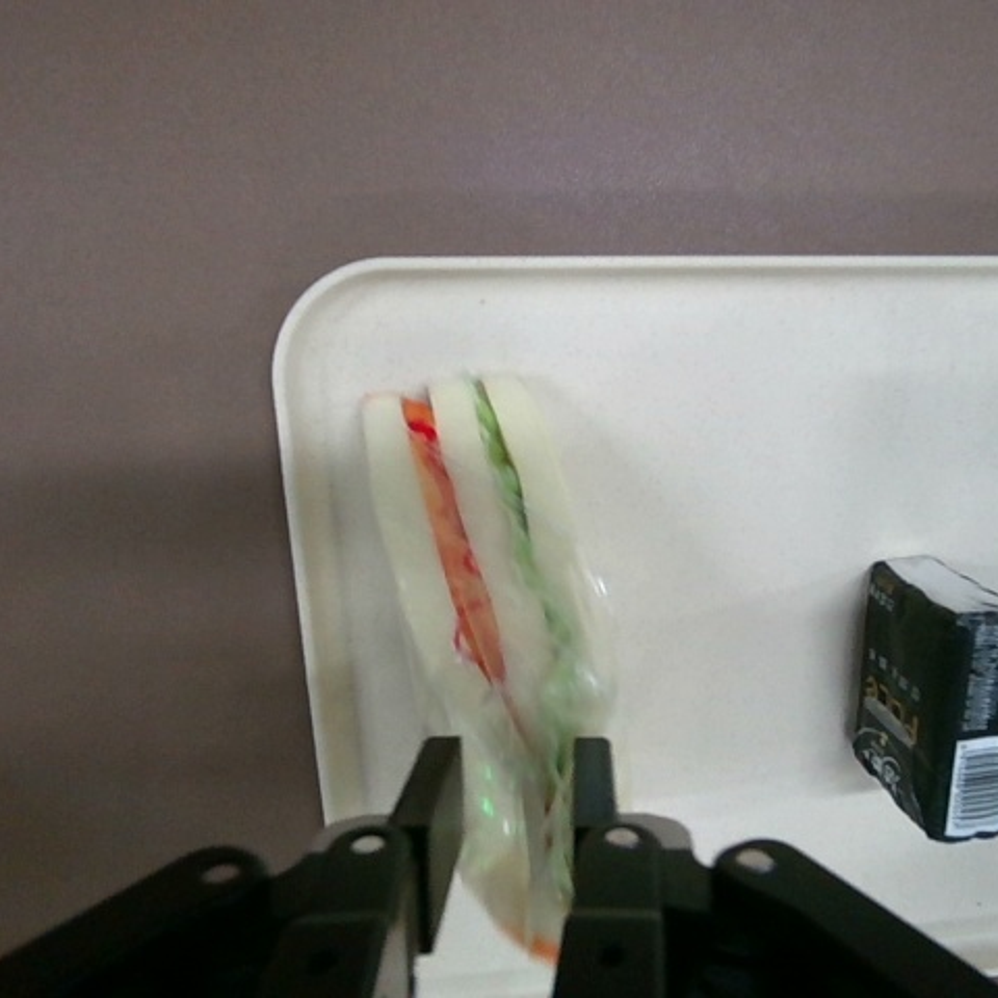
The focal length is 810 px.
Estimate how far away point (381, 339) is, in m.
0.234
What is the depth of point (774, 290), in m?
0.247
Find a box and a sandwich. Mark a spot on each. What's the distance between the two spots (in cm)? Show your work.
Box: pixel (944, 697), depth: about 23.2 cm
Sandwich: pixel (491, 564), depth: about 19.0 cm
Difference across the image: about 13.1 cm
Depth difference = 23.2 - 19.0 = 4.2 cm
Distance = sqrt(difference across the image^2 + depth difference^2) = sqrt(13.1^2 + 4.2^2) = 13.8 cm
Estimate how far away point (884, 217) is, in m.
0.246
